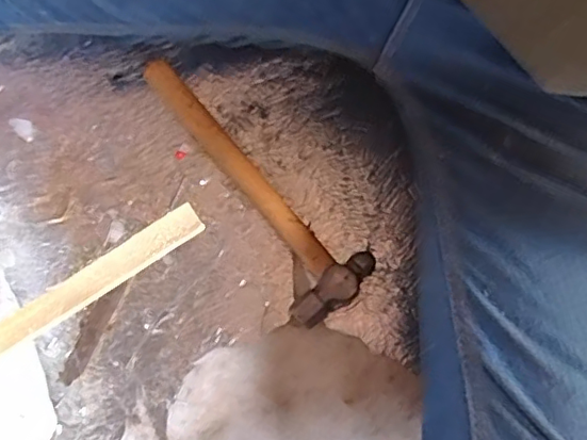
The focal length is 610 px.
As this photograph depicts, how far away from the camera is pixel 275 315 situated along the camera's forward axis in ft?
1.62

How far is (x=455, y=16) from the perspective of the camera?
15.70 inches

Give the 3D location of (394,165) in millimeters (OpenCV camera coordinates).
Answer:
(86, -47, 527)

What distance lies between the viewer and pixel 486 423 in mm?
345

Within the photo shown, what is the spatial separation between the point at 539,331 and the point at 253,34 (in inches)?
12.06

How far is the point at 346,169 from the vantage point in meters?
0.53

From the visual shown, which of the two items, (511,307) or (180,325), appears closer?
(511,307)

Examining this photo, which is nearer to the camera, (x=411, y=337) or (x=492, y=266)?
(x=492, y=266)

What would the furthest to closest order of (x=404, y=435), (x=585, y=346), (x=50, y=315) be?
(x=404, y=435)
(x=50, y=315)
(x=585, y=346)

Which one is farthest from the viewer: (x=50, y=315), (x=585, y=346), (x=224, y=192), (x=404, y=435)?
(x=224, y=192)

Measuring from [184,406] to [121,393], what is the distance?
5.2 cm

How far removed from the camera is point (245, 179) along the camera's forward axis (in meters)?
0.51

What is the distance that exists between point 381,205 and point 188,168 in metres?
0.17

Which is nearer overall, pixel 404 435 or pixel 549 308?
pixel 549 308

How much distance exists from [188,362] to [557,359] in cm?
27.4

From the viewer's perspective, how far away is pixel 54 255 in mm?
514

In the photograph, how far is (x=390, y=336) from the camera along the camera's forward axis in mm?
489

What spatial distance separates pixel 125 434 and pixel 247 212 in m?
0.20

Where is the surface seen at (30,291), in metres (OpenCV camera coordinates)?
(-0.223, 0.060, 0.503)

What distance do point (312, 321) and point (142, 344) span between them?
0.460 feet

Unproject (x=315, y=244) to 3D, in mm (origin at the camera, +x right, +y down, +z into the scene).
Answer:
(17, 19, 491)

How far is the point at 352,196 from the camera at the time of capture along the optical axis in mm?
520

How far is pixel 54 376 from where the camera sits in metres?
0.49
